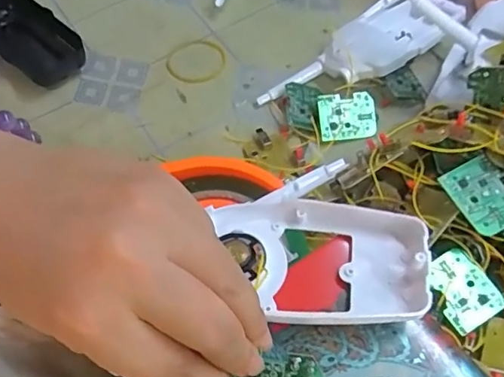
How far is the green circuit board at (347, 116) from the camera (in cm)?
36.6
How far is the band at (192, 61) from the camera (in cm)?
41.2
